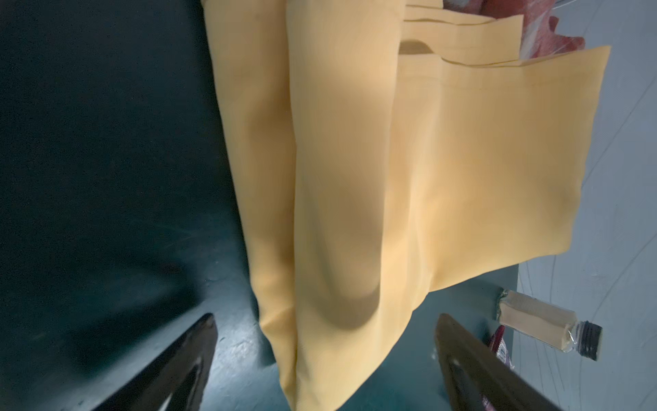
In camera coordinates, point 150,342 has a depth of 0.097 meters.
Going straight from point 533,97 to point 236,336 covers 0.240 meters.
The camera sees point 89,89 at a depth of 0.079 meters.
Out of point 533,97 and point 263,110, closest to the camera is point 263,110.
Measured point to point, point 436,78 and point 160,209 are 0.157 meters apart.
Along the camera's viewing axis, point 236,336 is 0.119 meters out.
